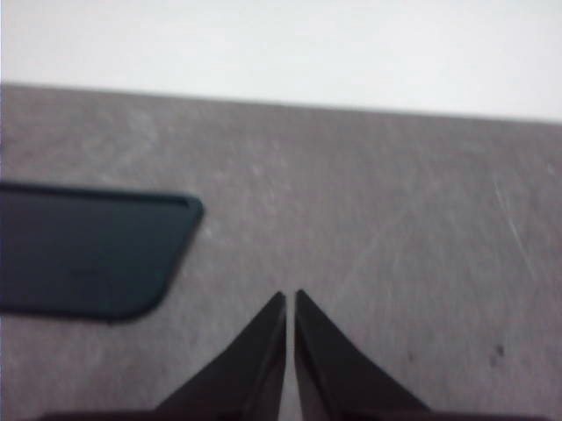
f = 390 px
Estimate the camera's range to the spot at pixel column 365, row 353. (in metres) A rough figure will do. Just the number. 0.25
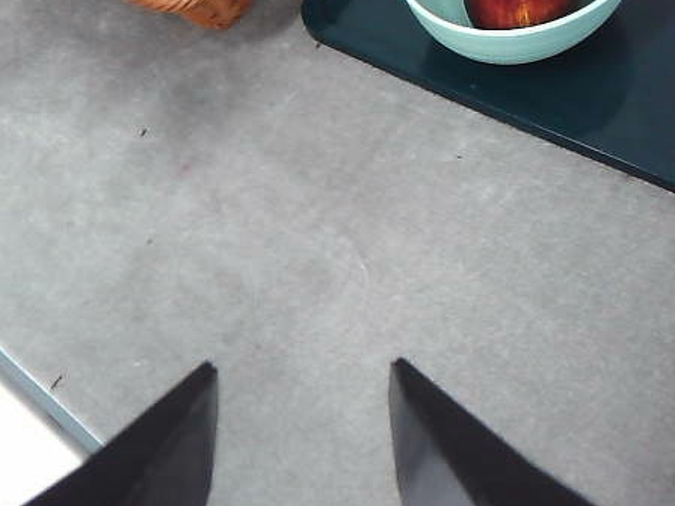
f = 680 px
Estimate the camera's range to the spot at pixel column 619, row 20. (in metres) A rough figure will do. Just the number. 0.36
